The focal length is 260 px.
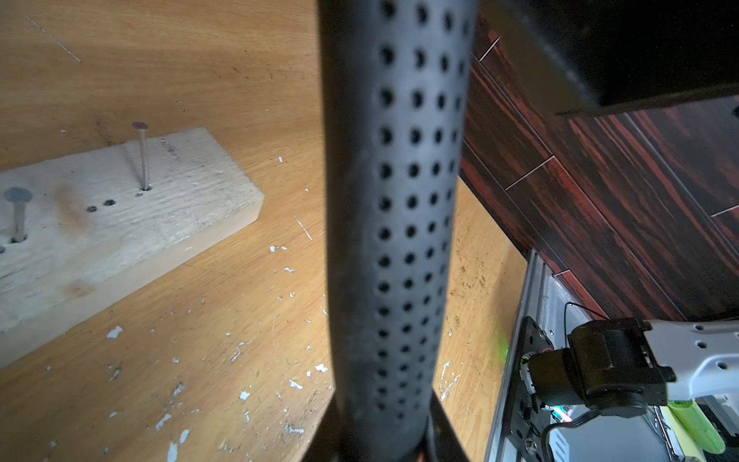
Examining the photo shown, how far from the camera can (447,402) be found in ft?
0.939

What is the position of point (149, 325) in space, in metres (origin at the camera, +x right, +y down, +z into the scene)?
(-0.156, 0.059, 0.176)

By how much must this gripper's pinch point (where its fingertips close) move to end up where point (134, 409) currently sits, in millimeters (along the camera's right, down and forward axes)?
(-147, 49, 61)

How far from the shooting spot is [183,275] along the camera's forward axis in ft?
0.654

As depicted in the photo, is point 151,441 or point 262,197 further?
point 262,197

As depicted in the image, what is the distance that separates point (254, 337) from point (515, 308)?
41.8cm

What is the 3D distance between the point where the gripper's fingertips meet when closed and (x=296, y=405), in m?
0.148

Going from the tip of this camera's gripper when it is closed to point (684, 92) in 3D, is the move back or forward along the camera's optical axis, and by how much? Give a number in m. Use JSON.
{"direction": "back", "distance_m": 0.038}

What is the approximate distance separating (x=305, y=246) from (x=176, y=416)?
0.501ft

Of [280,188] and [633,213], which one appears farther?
[633,213]

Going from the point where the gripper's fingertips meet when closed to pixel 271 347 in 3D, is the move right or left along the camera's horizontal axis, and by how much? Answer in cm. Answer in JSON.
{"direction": "left", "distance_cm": 8.7}

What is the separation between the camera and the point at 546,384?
336 millimetres

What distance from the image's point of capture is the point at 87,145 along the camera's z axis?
20.2 cm

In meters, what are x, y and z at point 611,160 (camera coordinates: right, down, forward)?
(0.418, -0.122, 0.462)

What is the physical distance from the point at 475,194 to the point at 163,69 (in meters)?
0.569

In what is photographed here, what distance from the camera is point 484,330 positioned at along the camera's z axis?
0.379 metres

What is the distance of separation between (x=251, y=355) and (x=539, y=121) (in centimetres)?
57.6

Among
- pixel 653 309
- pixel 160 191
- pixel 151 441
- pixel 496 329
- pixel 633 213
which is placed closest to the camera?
pixel 151 441

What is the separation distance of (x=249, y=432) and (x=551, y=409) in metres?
0.375

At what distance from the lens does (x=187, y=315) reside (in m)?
0.190

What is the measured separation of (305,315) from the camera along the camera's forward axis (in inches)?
9.41

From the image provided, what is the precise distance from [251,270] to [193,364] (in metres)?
0.075

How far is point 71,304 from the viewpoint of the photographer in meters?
0.137

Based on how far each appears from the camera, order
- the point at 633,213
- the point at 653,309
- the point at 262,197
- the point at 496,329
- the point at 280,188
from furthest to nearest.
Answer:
the point at 653,309, the point at 633,213, the point at 496,329, the point at 280,188, the point at 262,197

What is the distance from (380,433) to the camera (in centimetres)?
5.3

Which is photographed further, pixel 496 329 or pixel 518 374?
pixel 496 329

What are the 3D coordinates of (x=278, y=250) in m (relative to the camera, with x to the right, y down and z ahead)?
(-0.096, 0.016, 0.251)
